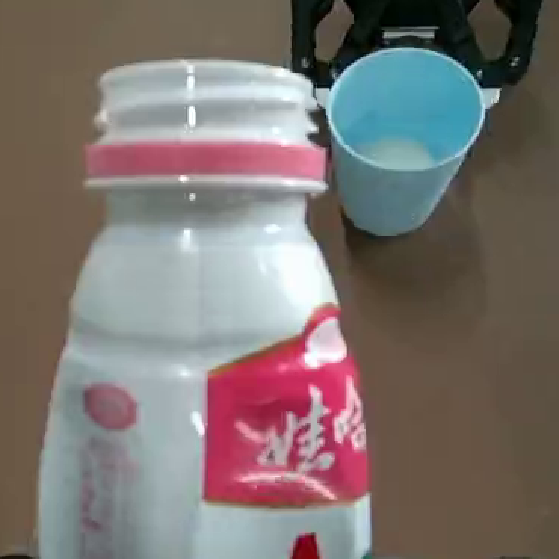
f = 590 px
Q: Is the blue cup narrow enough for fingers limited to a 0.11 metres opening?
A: Yes.
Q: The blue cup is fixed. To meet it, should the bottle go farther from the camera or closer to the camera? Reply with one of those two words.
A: Farther.
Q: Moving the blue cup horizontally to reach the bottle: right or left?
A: Left.
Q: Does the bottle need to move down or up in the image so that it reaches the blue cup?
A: Up.
